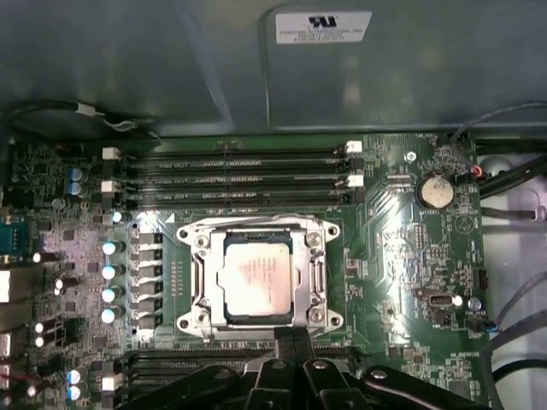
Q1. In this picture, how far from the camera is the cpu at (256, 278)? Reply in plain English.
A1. Approximately 20.5 centimeters.

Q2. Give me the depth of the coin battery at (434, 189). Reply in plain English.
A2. Maybe 21.1 centimeters.

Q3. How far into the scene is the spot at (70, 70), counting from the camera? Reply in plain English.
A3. The spot at (70, 70) sits about 13.9 centimeters away.

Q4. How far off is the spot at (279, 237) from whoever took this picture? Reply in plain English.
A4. Around 21.1 centimeters.

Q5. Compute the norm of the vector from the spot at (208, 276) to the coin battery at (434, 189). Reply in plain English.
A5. The distance is about 15.0 centimeters.

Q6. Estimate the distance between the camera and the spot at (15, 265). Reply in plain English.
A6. 20.2 centimeters, roughly.

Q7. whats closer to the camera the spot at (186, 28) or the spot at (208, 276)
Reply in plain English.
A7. The spot at (186, 28) is in front.

